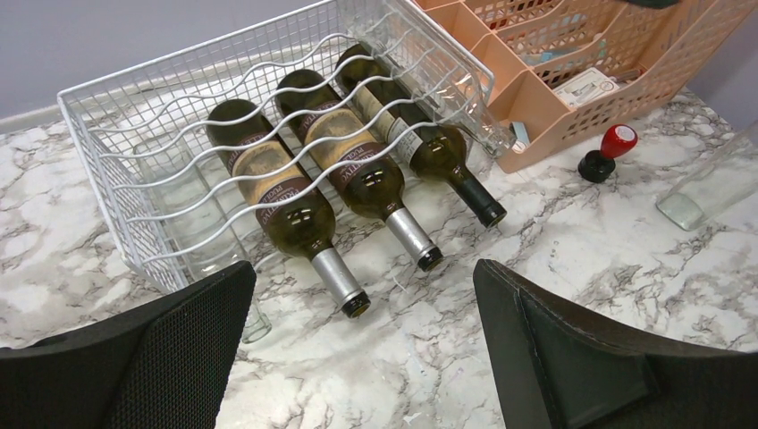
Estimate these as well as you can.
Which word wrongly describes where the red cap at x=619, y=138 is relative to the dark Primitivo bottle at x=430, y=147, left or right? left
Nudging the dark Primitivo bottle at x=430, y=147 sideways with fingers on its right side in the camera's view: away from the gripper or toward the gripper? toward the gripper
